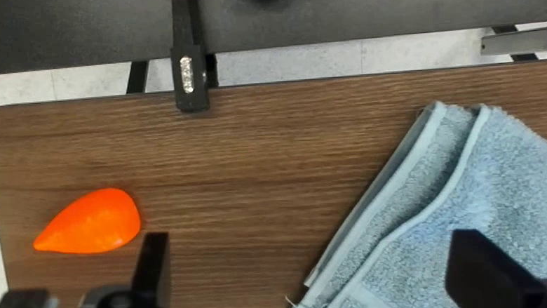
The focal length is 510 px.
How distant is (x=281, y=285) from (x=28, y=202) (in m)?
0.184

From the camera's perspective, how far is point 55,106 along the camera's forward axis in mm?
328

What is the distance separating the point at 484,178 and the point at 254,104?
0.496 feet

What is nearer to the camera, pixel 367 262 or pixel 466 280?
pixel 466 280

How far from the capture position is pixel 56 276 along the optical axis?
1.140ft

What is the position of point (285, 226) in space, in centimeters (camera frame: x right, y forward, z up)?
(0.8, 34.8, -5.0)

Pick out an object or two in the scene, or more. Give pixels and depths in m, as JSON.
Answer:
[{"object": "black cart", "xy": [57, 16], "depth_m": 0.344}, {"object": "orange carrot-like toy", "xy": [92, 222], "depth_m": 0.325}]

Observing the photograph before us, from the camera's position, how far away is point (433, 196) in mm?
339

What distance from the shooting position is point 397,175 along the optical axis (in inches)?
13.19

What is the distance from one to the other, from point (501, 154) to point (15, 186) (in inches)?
12.41

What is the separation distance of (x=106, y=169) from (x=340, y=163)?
0.155m

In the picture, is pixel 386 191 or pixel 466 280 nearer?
pixel 466 280

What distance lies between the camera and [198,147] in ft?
1.105

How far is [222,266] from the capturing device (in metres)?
0.351

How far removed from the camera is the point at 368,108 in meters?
0.338

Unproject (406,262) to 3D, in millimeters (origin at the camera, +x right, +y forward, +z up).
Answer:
(88, 347, -73)

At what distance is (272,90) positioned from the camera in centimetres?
33.3
